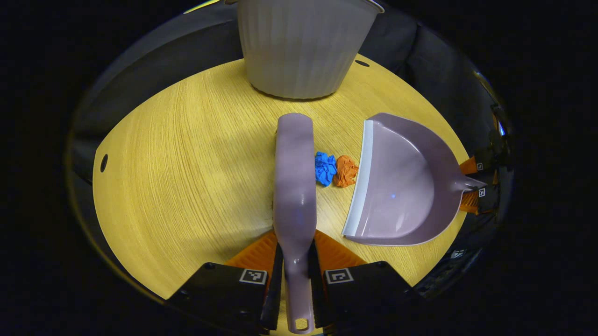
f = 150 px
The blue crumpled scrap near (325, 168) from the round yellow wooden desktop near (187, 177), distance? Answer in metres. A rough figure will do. Straight line: 0.16 metres.
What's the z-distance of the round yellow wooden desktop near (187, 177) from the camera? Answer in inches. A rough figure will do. About 5 inches from the camera.
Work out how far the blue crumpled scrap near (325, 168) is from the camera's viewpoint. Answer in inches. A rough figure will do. About 6 inches.
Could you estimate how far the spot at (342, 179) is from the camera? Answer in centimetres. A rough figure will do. Depth: 16 centimetres.
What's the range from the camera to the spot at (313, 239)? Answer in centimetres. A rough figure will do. That's 11 centimetres.
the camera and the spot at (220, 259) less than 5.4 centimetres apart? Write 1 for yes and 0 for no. 0
